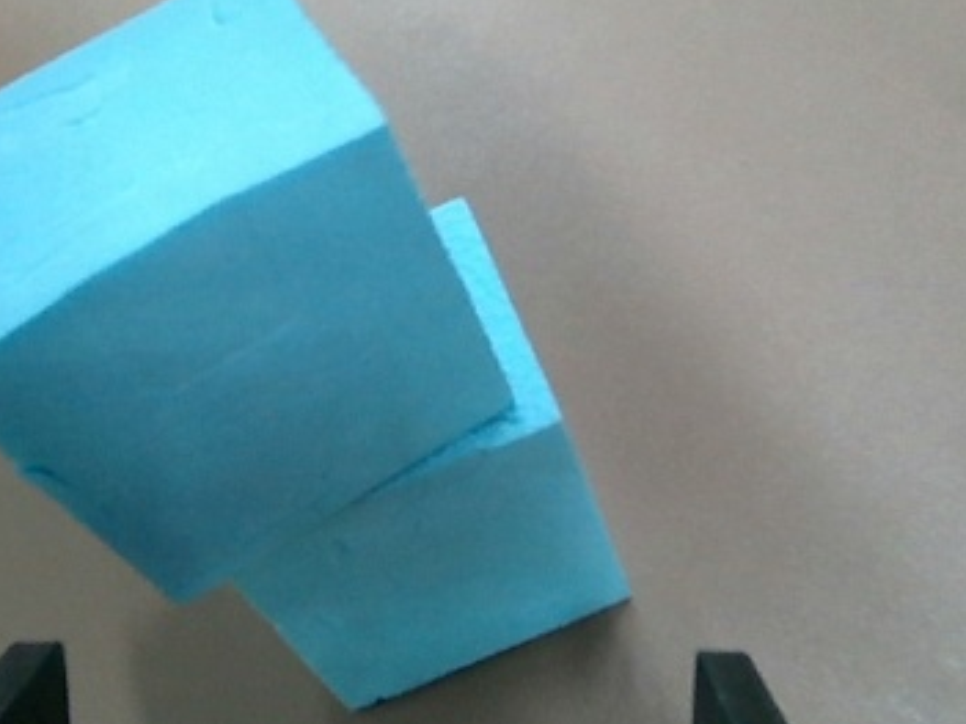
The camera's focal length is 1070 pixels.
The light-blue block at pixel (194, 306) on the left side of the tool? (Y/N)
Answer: Y
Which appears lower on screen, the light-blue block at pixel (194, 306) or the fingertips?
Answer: the fingertips
